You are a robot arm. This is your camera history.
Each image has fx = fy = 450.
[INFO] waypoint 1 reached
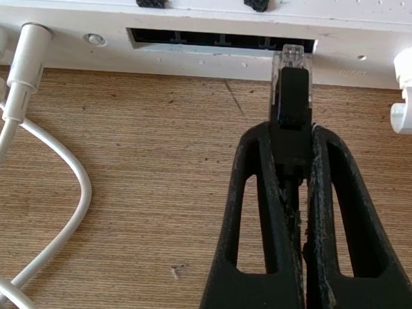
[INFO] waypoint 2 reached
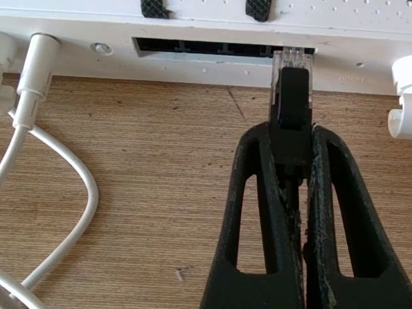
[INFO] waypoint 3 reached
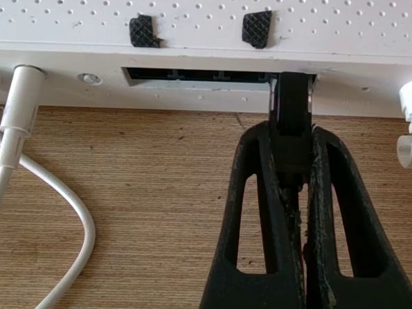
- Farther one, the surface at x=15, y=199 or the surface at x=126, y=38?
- It's the surface at x=15, y=199.
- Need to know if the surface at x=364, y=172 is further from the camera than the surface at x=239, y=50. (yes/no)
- yes
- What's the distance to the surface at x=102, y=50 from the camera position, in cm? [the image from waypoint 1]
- Somewhere near 14.8 centimetres.
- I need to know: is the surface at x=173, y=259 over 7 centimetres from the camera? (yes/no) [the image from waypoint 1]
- yes
